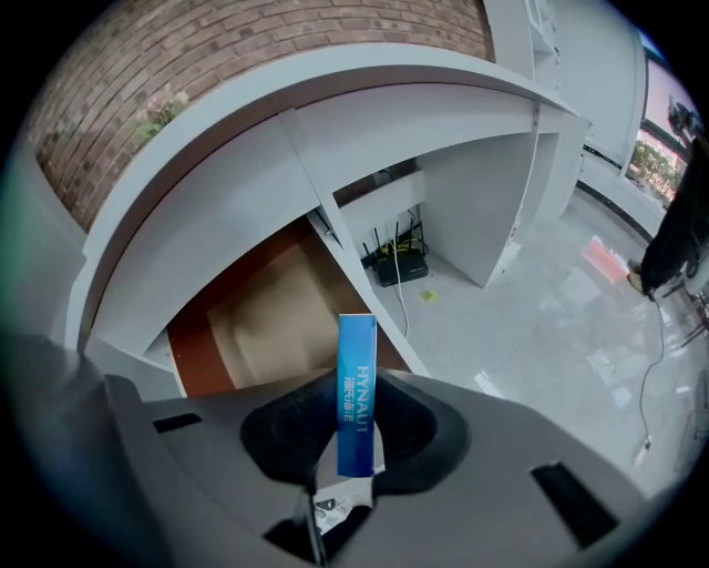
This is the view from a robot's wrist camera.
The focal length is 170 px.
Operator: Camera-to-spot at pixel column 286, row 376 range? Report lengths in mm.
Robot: 251 mm.
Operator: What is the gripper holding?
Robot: A blue HYNAUT box
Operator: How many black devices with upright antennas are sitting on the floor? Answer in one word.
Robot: One
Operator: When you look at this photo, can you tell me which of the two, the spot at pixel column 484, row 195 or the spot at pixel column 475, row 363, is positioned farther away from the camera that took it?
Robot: The spot at pixel column 475, row 363.
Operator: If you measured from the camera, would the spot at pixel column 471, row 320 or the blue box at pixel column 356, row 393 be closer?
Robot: The blue box at pixel column 356, row 393.
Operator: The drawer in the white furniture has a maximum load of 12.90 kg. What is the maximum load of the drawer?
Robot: The drawer's maximum load is 12.90 kg.
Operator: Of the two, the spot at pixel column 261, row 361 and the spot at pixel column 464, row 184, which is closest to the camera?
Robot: The spot at pixel column 261, row 361.
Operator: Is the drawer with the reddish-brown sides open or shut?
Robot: Open
